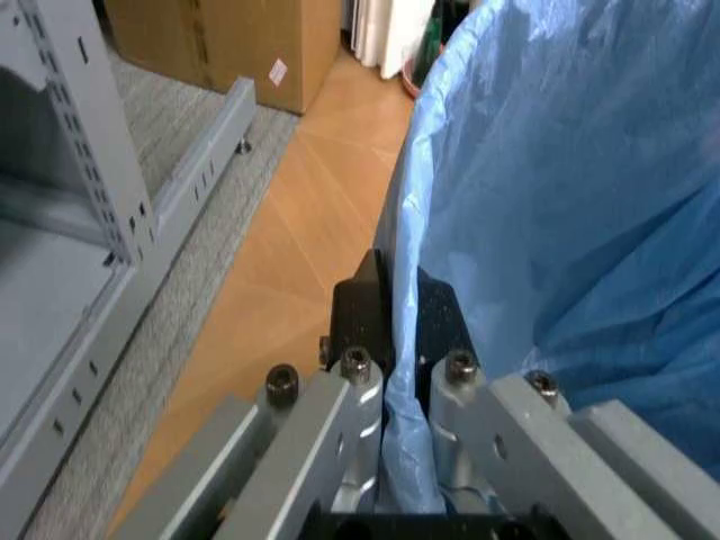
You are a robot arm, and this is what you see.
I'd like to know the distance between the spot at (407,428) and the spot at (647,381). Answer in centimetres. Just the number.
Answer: 19.3
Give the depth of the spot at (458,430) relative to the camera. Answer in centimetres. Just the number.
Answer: 8.9
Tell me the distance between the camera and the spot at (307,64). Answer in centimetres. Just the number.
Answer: 89.6
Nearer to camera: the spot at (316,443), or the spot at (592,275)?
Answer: spot at (316,443)
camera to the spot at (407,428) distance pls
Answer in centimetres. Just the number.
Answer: 9.6
